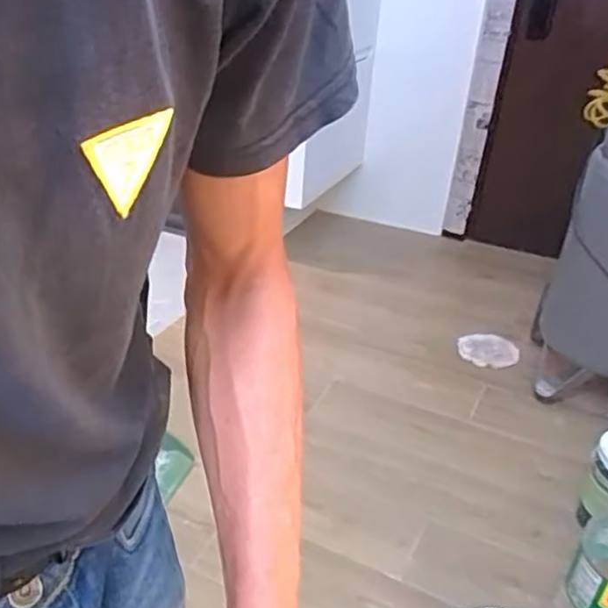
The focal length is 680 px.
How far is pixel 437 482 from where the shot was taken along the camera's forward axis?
6.225ft

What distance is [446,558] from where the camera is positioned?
1.59 meters

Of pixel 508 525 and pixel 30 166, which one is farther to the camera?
pixel 508 525

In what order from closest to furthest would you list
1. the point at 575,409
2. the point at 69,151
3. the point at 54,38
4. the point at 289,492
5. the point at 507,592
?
the point at 54,38 → the point at 69,151 → the point at 289,492 → the point at 507,592 → the point at 575,409

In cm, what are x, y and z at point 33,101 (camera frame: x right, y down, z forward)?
(-7.9, -5.9, 19.2)

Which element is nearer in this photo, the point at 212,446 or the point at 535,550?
the point at 212,446

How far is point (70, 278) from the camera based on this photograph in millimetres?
248

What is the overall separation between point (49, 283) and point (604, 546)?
1429 millimetres

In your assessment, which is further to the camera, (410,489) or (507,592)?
(410,489)

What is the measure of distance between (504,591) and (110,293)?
1.48m

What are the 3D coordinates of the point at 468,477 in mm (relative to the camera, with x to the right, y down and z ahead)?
(452, 489, 1937)

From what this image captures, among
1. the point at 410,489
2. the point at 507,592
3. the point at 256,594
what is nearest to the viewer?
the point at 256,594

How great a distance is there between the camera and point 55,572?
38.6 centimetres

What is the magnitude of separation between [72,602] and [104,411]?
0.15 meters

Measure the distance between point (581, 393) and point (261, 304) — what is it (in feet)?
6.24

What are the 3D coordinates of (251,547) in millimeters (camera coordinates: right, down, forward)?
(-29, 131, 355)

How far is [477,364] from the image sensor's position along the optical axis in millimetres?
2350

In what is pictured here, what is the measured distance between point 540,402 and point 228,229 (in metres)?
1.97

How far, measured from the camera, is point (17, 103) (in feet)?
0.62

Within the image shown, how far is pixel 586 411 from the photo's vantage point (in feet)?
6.82

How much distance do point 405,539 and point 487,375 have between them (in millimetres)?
807

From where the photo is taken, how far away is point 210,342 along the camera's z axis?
15.92 inches

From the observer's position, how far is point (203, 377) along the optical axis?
403 millimetres
